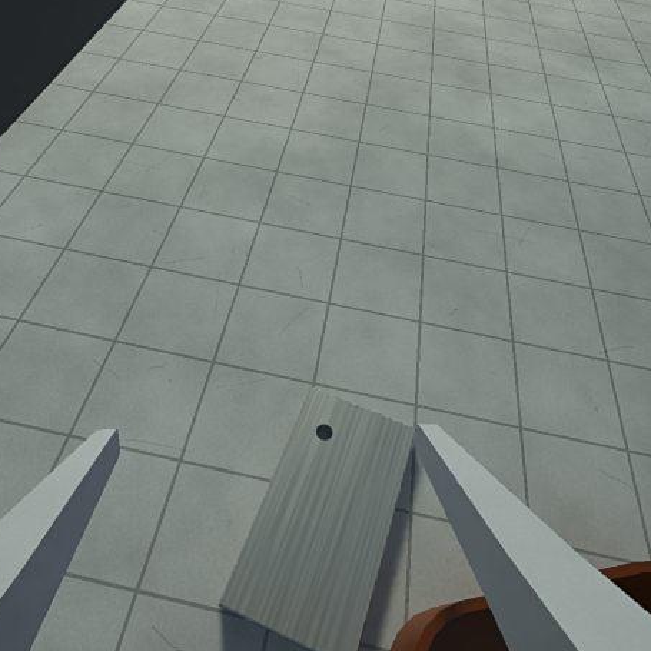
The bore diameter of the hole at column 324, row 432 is 0.006m.
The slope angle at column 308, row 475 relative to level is 0°.
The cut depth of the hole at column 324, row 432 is 0.006m.
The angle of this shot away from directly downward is 35°.
